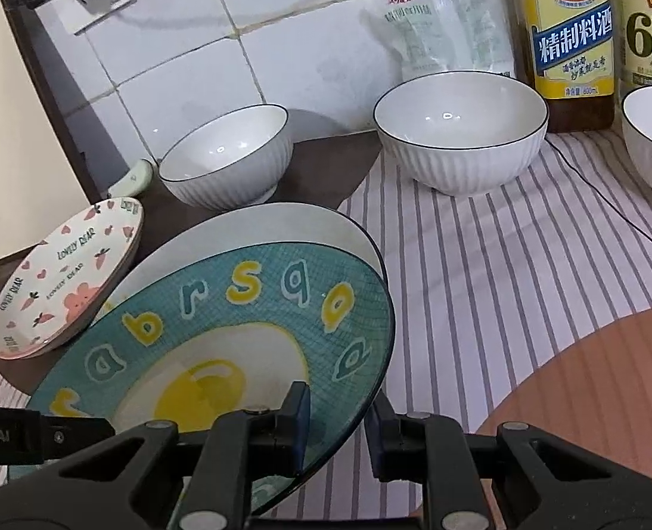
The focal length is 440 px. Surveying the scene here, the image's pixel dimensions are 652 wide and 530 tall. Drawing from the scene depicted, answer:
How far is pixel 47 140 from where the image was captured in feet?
1.32

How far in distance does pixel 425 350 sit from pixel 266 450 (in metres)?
0.15

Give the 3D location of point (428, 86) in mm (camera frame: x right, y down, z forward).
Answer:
(78, -138, 321)

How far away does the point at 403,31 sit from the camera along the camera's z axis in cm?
32.7

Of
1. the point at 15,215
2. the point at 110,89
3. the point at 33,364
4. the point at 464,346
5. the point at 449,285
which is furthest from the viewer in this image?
the point at 15,215

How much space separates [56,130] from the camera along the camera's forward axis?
1.301 feet

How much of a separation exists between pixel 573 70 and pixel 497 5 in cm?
8.3

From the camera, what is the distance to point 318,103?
1.364ft

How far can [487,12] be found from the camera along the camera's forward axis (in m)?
0.31

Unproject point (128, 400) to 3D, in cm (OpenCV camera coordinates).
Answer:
(-10.3, 6.8, 21.0)

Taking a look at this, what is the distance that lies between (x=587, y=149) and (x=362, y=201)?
185mm

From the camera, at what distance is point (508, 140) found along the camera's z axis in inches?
11.84

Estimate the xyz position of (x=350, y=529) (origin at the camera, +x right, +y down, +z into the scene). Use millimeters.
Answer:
(3, 38, 56)

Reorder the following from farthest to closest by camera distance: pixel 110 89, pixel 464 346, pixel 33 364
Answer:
1. pixel 110 89
2. pixel 33 364
3. pixel 464 346

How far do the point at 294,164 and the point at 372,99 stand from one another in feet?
0.32

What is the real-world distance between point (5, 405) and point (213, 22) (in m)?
0.39

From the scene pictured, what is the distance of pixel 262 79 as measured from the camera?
0.40m

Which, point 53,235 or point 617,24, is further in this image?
point 53,235

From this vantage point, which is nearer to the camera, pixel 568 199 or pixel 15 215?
pixel 568 199

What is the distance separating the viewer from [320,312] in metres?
0.20

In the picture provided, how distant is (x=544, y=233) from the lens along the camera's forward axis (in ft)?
0.84

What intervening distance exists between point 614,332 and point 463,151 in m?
0.13
